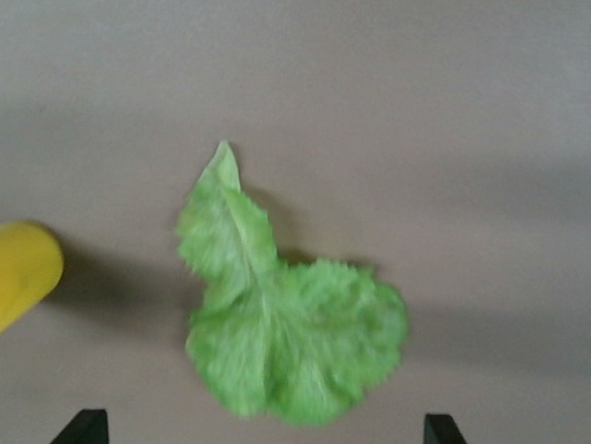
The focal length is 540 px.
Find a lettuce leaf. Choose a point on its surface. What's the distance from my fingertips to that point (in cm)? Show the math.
Where the fingertips would meet: at (270, 425), depth ≈ 16.4 cm
Lettuce leaf: at (275, 318), depth ≈ 30.6 cm
Forward = object depth - fingertip depth = 30.6 - 16.4 = 14.2 cm
Right of the fingertips ≈ -0.7 cm
Down from the fingertips ≈ -0.9 cm
Distance = √(forward² + right² + down²) = √(14.2² + (-0.7)² + (-0.9)²) = 14.2 cm
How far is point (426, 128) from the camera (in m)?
0.28
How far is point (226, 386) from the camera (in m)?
0.30
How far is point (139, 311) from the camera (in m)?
0.32
